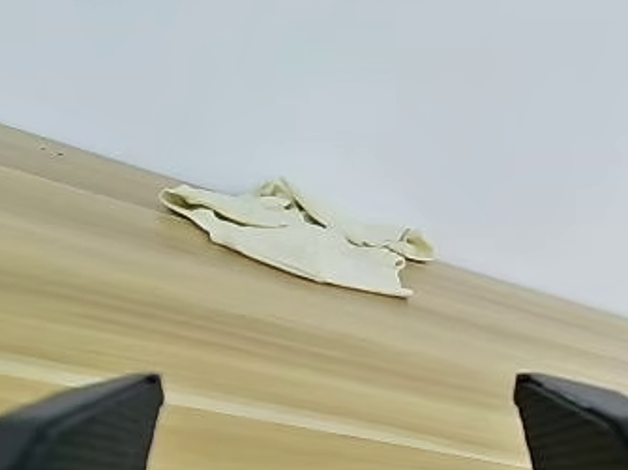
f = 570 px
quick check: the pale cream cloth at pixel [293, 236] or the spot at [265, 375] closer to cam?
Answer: the spot at [265, 375]
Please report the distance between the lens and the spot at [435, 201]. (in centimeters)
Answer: approx. 72.6 cm
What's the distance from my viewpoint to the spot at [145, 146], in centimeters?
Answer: approx. 63.1 cm
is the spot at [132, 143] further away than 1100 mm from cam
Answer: no
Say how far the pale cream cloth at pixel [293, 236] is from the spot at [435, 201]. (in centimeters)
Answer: approx. 22.7 cm
